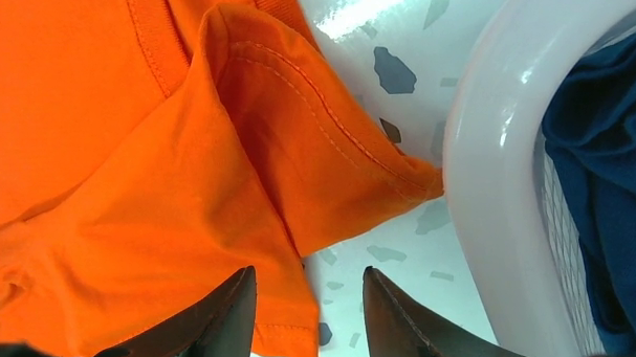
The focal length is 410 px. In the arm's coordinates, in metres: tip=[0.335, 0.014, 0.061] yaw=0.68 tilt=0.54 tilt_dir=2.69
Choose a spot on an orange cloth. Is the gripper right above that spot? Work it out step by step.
Orange cloth: pixel (168, 140)
Spot straight below the gripper: (332, 233)
Offset right in the picture ≈ -0.061 m
Offset up in the picture ≈ 0.044 m
Picture right, in the arm's axes = (cos(yaw), sin(yaw)) = (cos(0.68), sin(0.68)) = (0.778, 0.629)
Picture up, in the arm's axes = (-sin(yaw), cos(yaw)) = (-0.629, 0.778)
Move = offset right × picture right + offset up × picture up = -0.061 × (0.778, 0.629) + 0.044 × (-0.629, 0.778) = (-0.075, -0.004) m
New position = tip + move = (0.335, 0.014) + (-0.075, -0.004) = (0.260, 0.010) m
Length of the move = √((-0.075)² + (-0.004)²) = 0.075 m
Lined up (within 0.02 m)? 0.075 ≥ 0.02, so no
